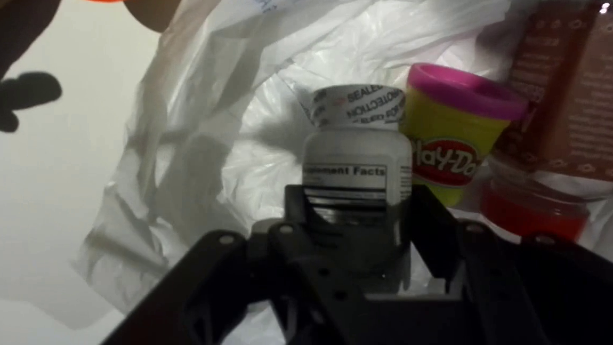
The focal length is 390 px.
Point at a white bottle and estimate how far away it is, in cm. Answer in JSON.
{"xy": [359, 149], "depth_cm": 15.2}
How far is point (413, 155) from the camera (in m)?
0.174
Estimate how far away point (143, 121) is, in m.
0.150
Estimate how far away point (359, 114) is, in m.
0.155
